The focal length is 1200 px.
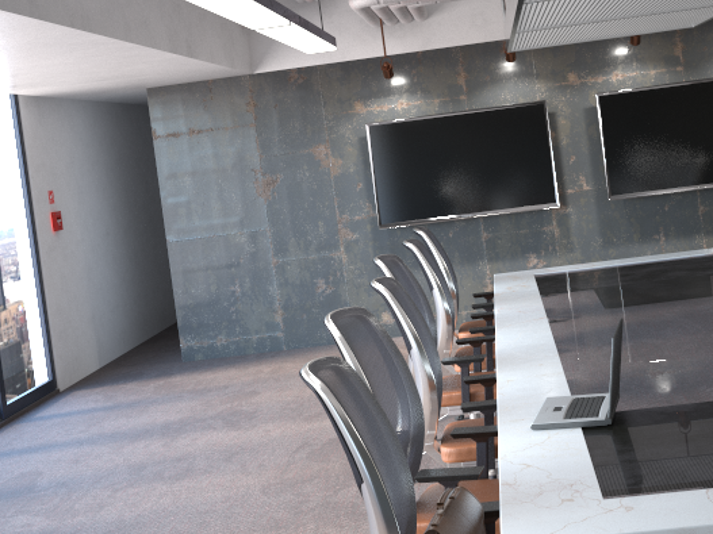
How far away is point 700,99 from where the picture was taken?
10302mm

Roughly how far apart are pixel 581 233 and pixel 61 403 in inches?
184

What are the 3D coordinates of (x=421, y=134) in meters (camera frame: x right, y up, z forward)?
(0.58, 1.18, 10.60)

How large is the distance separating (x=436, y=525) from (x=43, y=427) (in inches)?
250

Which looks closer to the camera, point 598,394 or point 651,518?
point 651,518

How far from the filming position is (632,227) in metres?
10.6

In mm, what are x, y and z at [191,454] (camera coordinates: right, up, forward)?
(-1012, -1148, 7526)

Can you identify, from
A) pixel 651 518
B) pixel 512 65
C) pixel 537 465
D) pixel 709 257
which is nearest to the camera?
pixel 651 518

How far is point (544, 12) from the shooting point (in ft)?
20.2

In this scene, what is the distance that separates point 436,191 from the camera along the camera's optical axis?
10643 millimetres

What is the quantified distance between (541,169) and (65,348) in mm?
4472

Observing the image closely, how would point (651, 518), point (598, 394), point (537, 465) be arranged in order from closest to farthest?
point (651, 518), point (537, 465), point (598, 394)

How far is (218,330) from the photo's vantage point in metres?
11.1

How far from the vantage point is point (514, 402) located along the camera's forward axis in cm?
437

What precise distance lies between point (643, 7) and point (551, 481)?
3974mm

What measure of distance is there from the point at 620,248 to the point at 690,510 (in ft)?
25.8

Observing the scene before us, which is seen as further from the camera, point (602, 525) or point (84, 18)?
point (84, 18)

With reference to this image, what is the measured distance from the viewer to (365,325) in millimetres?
4347

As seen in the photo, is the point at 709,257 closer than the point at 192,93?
Yes

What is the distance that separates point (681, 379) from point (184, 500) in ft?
10.2

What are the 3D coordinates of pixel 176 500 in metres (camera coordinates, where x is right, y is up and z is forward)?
(-0.95, -1.24, 6.53)

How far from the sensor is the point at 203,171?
11.0m

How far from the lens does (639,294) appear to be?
21.5ft
